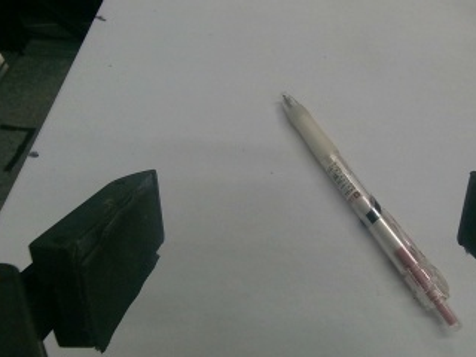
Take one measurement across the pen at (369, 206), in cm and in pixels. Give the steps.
Real size ~ 15.0 cm
Edge pixels: (288, 94), (458, 327)
Size in the image = sqrt((458 - 288)**2 + (327 - 94)**2) = 288 px
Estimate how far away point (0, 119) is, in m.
0.966
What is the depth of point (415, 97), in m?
0.237
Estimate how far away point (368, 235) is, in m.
0.161
